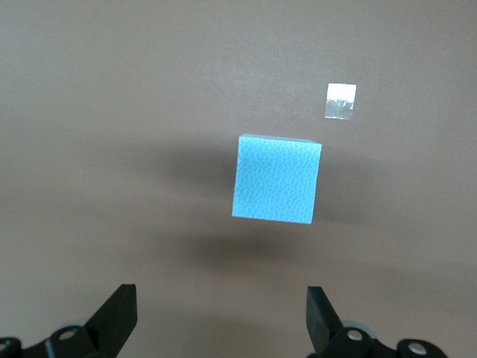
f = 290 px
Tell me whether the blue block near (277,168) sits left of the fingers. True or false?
false

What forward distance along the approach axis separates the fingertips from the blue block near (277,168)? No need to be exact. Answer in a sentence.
The forward offset of the blue block near (277,168) from the gripper's fingertips along the gripper's axis is 0.05 m.

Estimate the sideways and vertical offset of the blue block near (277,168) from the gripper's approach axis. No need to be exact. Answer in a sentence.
The alignment correction needed for the blue block near (277,168) in the gripper's frame is 0.04 m right and 0.07 m up.

